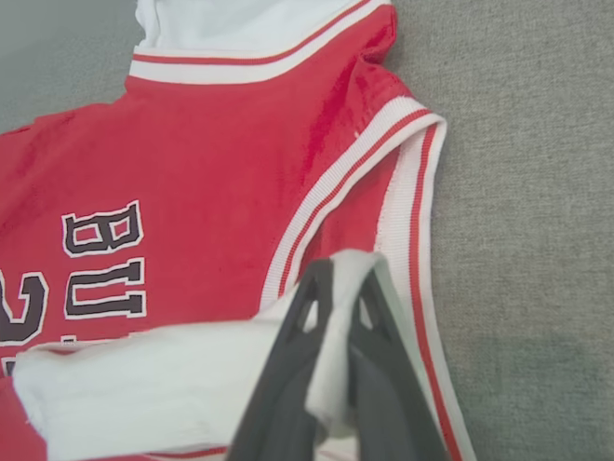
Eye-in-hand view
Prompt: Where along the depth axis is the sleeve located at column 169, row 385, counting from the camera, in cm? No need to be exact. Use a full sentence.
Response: From where the picture was taken, the sleeve located at column 169, row 385 is about 13 cm away.

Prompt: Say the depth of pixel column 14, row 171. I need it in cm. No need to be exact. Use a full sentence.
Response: Pixel column 14, row 171 lies at roughly 28 cm from the camera.

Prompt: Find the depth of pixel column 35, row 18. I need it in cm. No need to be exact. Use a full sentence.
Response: The distance from the camera to pixel column 35, row 18 is 78 cm.

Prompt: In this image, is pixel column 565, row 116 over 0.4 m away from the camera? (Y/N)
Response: N

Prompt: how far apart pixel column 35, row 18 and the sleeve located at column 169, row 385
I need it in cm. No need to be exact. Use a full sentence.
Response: Pixel column 35, row 18 and the sleeve located at column 169, row 385 are 87 cm apart.

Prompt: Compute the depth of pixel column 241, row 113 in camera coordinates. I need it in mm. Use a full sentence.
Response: The camera sees pixel column 241, row 113 at a depth of 225 mm.

